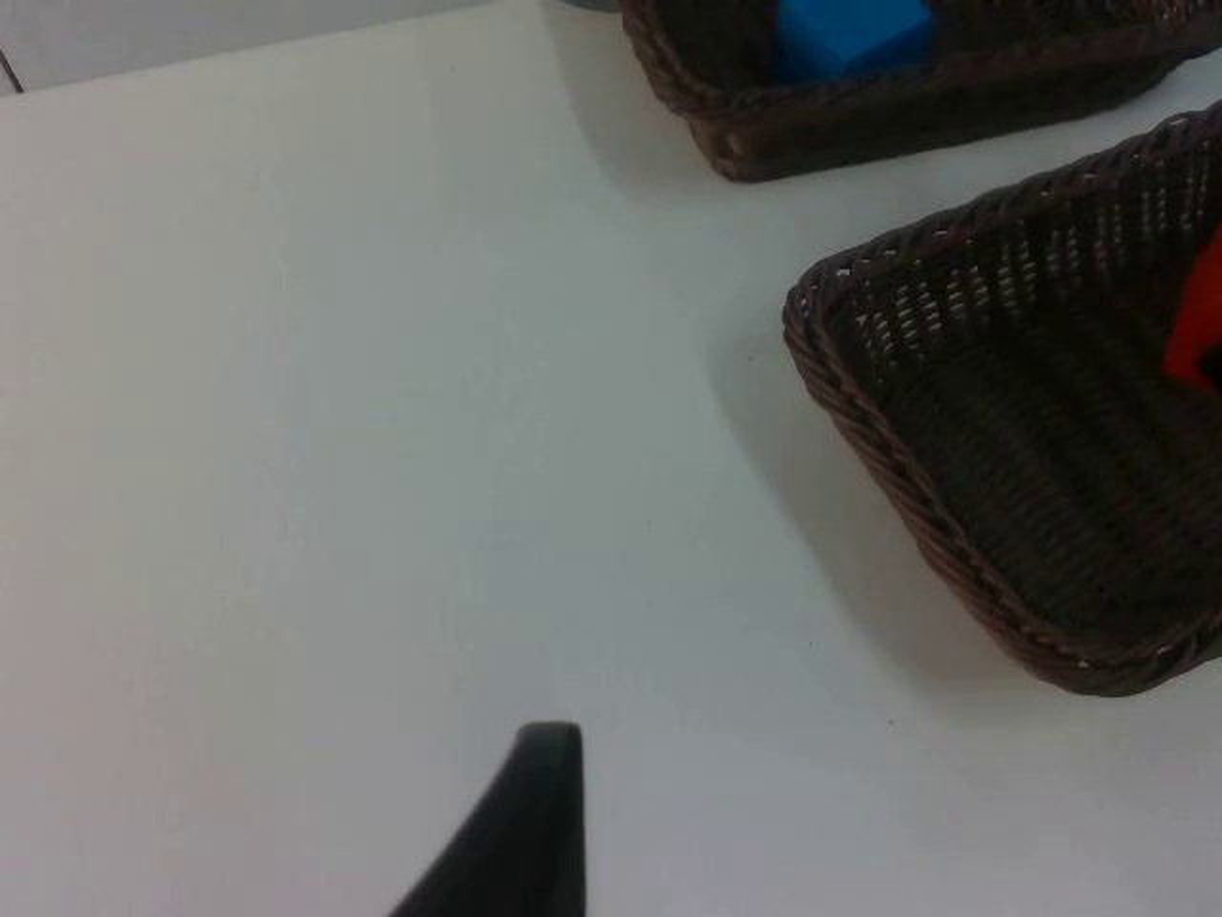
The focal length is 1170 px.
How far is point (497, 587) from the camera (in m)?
0.454
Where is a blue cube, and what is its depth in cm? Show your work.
Pixel: (829, 39)
Edges: (776, 42), (930, 42)
Size in pixels = 930 - 776 = 154 px
Real size ~ 6.9 cm
Distance from the camera = focal length * real size / size in pixels = 1170 * 6.9 / 154 = 52.4 cm
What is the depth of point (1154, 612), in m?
0.420
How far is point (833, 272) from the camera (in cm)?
45.3
